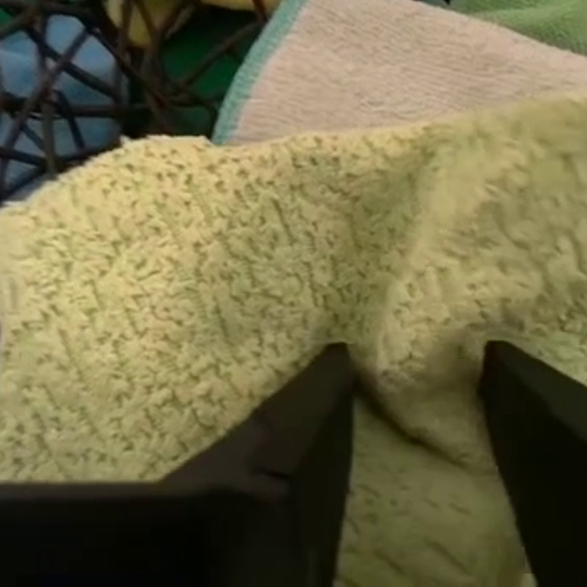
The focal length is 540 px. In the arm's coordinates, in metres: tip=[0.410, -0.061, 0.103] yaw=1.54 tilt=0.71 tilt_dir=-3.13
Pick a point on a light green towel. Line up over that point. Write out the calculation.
Light green towel: pixel (398, 302)
Where the gripper would land: (415, 376)
Error right in the picture ≈ -0.003 m
Error up in the picture ≈ 0.010 m
Picture right, in the arm's axes = (cos(yaw), sin(yaw)) = (cos(1.54), sin(1.54)) = (0.031, 1.000)
Picture up, in the arm's axes = (-sin(yaw), cos(yaw)) = (-1.000, 0.031)
Move = error right × picture right + error up × picture up = -0.003 × (0.031, 1.000) + 0.010 × (-1.000, 0.031) = (-0.010, -0.003) m
Goal = tip + move = (0.410, -0.061) + (-0.010, -0.003) = (0.400, -0.064) m
Length of the move = √((-0.010)² + (-0.003)²) = 0.010 m
Lined up to begin with (within 0.02 m)? 0.010 < 0.02, so yes
